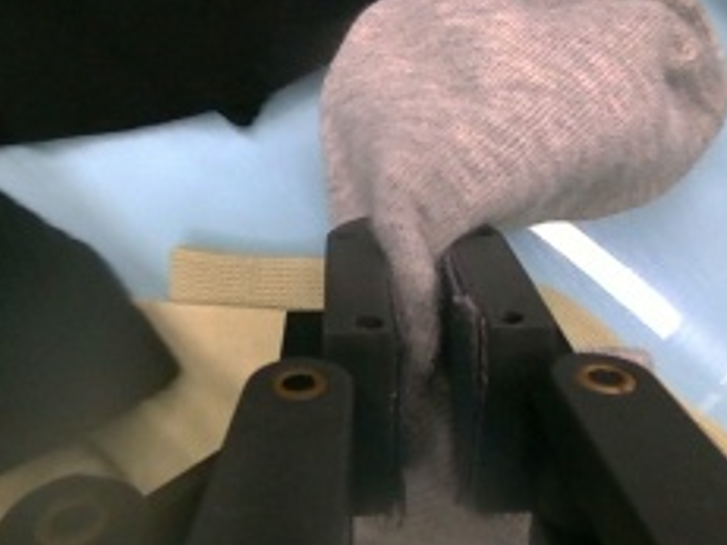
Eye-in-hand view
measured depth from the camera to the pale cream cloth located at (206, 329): 6.0 inches.
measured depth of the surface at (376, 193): 4.2 inches.
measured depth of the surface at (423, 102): 4.2 inches.
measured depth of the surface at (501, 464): 3.2 inches.
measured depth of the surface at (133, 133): 6.2 inches.
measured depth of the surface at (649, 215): 6.1 inches.
